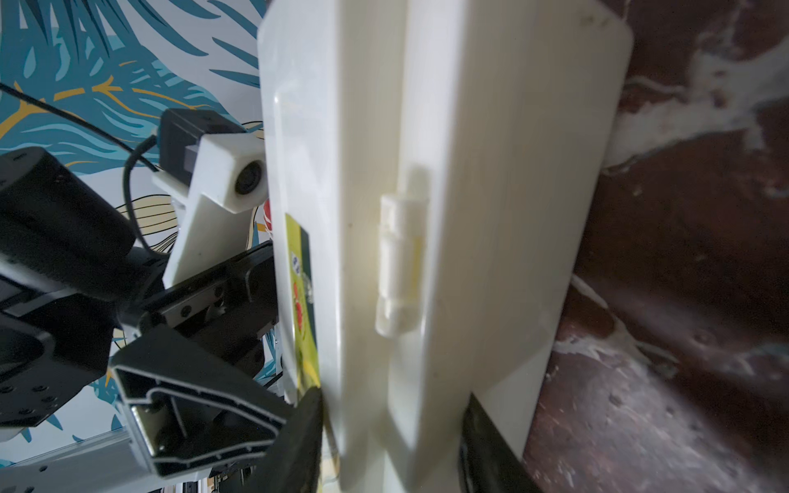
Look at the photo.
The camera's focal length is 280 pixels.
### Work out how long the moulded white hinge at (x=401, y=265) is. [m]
I'd say 0.031 metres.

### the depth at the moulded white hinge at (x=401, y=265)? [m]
It's 0.062 metres away.

